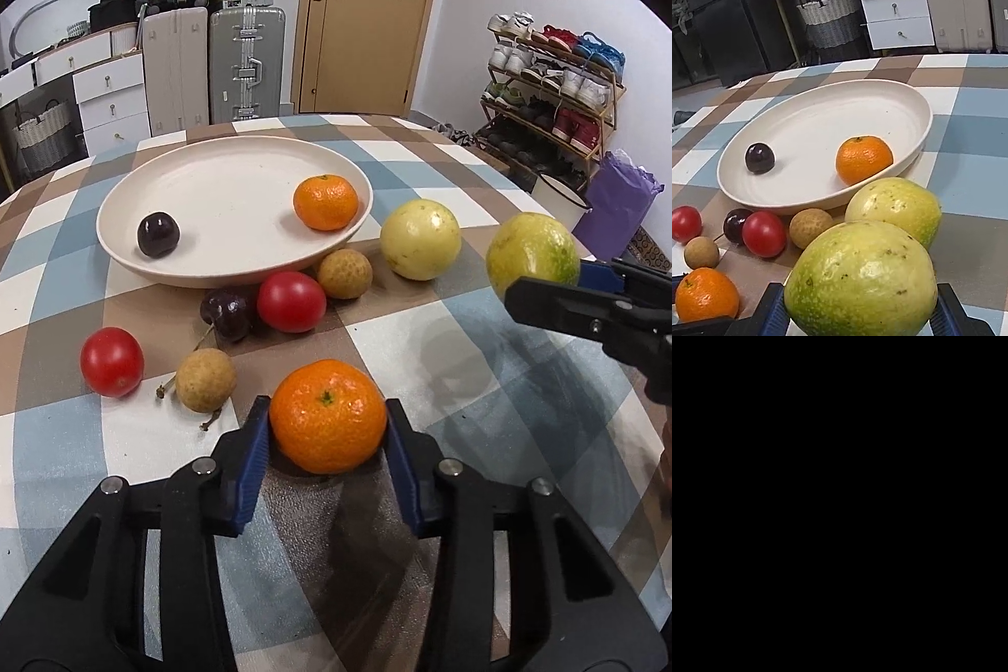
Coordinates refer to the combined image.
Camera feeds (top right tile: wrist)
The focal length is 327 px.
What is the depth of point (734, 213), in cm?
22.7
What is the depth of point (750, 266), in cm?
21.4
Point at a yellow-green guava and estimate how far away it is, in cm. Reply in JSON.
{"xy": [862, 294], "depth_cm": 8.4}
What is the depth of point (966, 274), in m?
0.171
